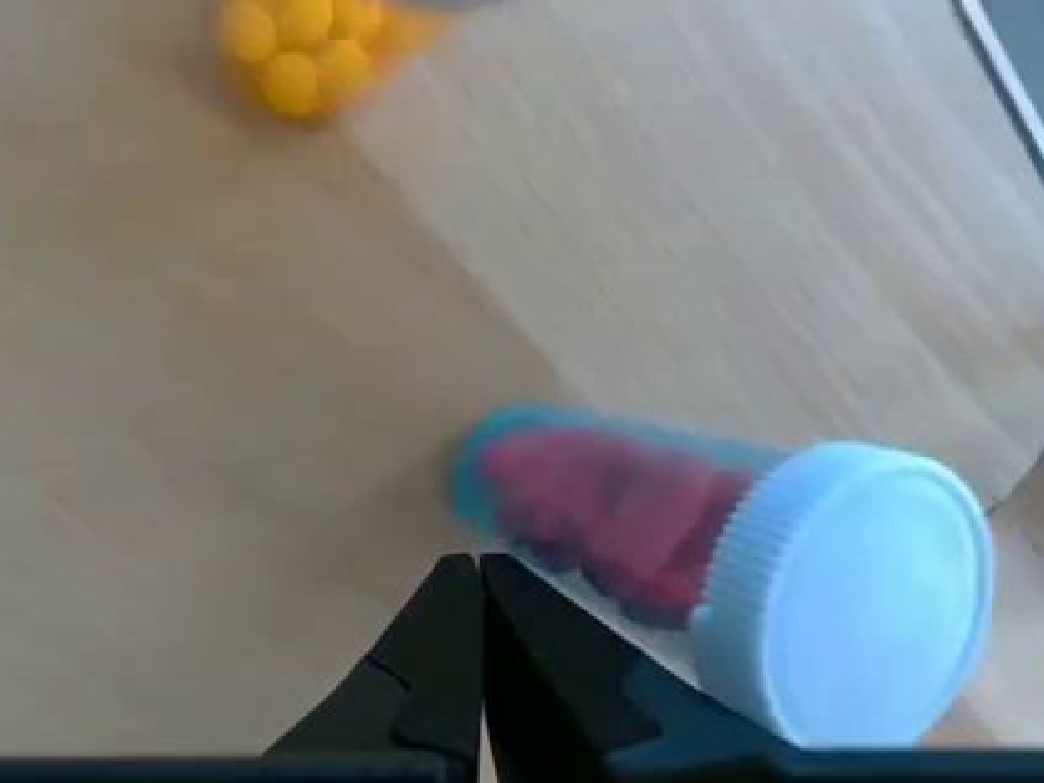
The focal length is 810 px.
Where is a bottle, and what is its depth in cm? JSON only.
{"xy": [732, 560], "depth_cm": 7.1}
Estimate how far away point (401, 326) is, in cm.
11.6
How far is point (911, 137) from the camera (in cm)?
13.2
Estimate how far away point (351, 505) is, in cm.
11.9
